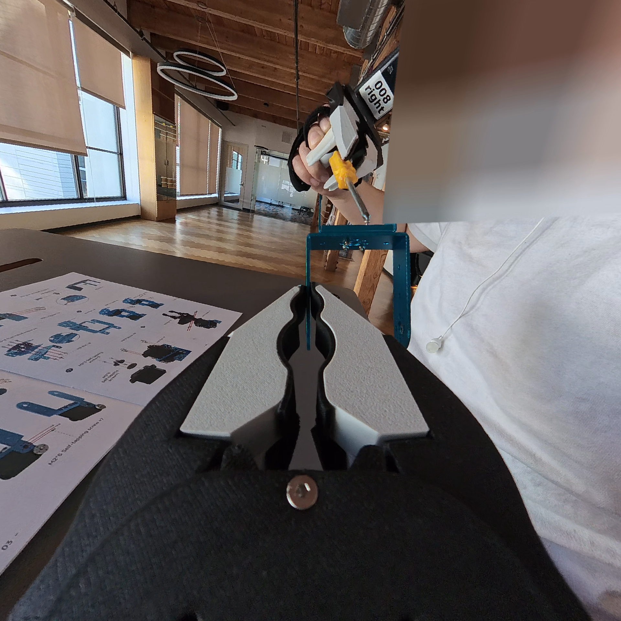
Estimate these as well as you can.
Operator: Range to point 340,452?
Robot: 8.3 inches.
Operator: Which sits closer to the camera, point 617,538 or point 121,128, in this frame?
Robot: Point 617,538.
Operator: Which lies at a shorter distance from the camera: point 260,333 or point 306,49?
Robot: Point 260,333.
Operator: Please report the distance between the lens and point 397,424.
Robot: 2.6 inches.
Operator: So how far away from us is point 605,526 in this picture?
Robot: 7.0 inches.
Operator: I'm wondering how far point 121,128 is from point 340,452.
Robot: 271.5 inches.
